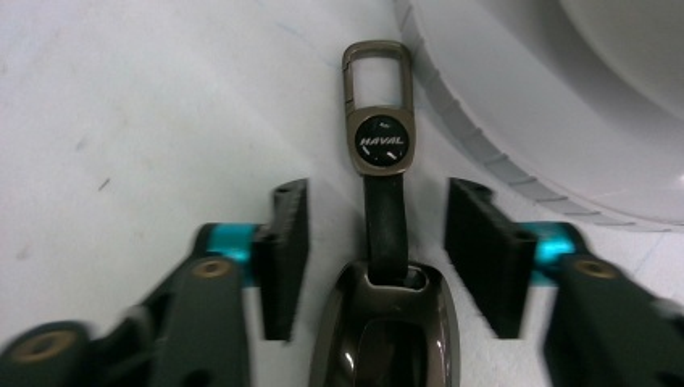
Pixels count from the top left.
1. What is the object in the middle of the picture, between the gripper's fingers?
It is a key fob case with a strap and a metal clip.
2. Say whether the car key at (386,321) is located less than 0.04 meters from the camera that shot this. Reply YES or NO.
NO
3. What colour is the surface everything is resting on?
White or off-white
4. Work out how far the spot at (141,104) is from the car key at (386,321). Use a full sentence.
distance from the spot at (141,104) to the car key at (386,321) is roughly 0.100 meters
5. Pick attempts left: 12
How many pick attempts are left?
There are 12 pick attempts left.
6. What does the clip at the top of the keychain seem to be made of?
It seems to be made of metal.
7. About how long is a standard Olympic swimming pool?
An Olympic swimming pool is 50 metres long.
8. Checking: how far is the spot at (213,194) from my camera right now? Use a full sentence.
The camera sees the spot at (213,194) at a depth of 0.110 meters.
